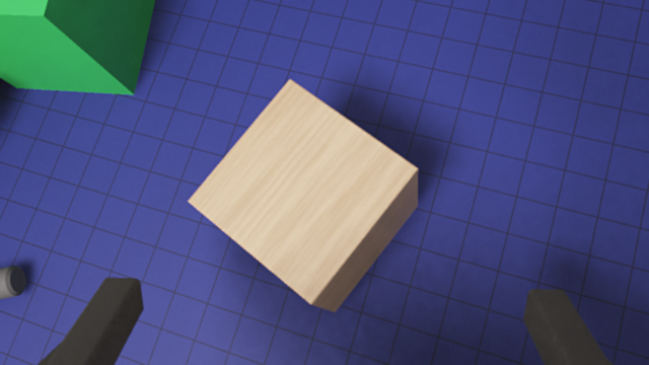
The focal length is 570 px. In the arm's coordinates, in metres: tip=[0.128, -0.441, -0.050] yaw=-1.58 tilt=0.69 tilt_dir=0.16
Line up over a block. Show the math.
Block: at (310, 196)
Where the gripper would land if lowered straight down: (351, 308)
Offset right in the image ≈ -0.006 m
Offset up in the image ≈ 0.026 m
Image right, in the arm's axes = (cos(yaw), sin(yaw)) = (cos(-1.58), sin(-1.58)) = (-0.009, -1.000)
Image up, in the arm's axes = (-sin(yaw), cos(yaw)) = (1.000, -0.009)
Move = offset right · image right + offset up · image up = -0.006 · (-0.009, -1.000) + 0.026 · (1.000, -0.009) = (0.026, 0.006) m
Goal = tip + move = (0.128, -0.441) + (0.026, 0.006) = (0.154, -0.435) m
Distance to move = √(0.026² + 0.006²) = 0.027 m
Lined up before moving (within 0.02 m)? 0.027 ≥ 0.02, so no
